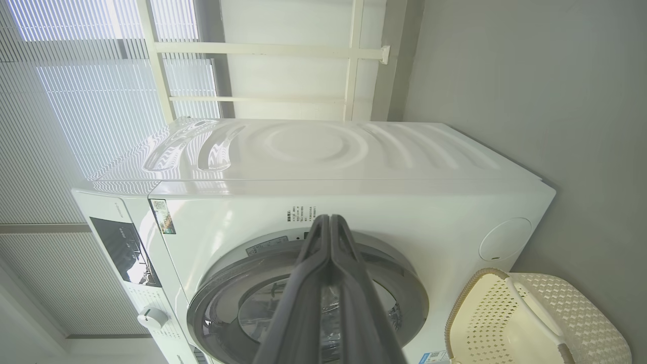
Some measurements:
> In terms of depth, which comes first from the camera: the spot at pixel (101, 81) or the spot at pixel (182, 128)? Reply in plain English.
Should be the spot at pixel (182, 128).
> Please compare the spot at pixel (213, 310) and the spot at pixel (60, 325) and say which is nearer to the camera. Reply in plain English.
Pretty sure it's the spot at pixel (213, 310).
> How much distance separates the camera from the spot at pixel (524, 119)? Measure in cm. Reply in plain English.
I'd say 51.1 cm.
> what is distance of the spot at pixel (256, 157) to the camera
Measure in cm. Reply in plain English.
Roughly 48.9 cm from the viewpoint.
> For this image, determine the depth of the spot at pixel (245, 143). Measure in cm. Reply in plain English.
Roughly 55.6 cm from the viewpoint.
